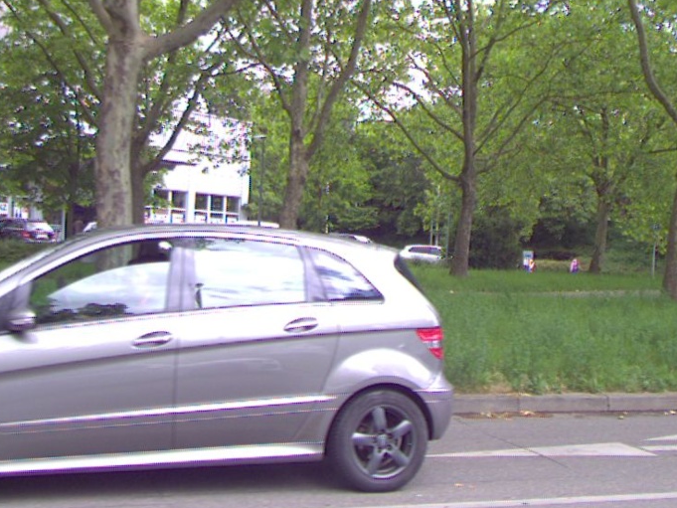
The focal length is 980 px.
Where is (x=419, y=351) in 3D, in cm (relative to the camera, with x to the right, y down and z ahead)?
(50, 58, 614)

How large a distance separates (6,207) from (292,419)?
144 feet

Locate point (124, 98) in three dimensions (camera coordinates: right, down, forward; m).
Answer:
(-2.19, -1.52, 9.89)

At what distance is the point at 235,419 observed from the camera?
5.70m

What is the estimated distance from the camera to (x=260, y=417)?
582 centimetres

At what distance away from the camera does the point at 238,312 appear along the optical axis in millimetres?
5815

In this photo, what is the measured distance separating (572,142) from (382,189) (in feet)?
109

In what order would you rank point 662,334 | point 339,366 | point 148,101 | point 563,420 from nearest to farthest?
point 339,366
point 563,420
point 662,334
point 148,101

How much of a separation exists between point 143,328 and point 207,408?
0.58 m

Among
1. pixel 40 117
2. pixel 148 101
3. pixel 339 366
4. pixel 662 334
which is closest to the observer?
pixel 339 366

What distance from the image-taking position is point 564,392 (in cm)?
962

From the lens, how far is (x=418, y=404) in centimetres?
619

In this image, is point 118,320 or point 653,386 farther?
point 653,386

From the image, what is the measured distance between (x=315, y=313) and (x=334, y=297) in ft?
0.51

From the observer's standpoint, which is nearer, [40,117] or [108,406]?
[108,406]

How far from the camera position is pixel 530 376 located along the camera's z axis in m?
9.67

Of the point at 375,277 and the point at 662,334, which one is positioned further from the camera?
the point at 662,334

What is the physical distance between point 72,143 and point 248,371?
90.7 ft

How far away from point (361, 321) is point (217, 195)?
53.2 m

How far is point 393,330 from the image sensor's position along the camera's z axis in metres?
6.15

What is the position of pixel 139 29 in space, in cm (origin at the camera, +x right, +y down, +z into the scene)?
(-201, -219, 981)

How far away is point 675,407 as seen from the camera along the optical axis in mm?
9562

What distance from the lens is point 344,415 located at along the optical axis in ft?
19.7
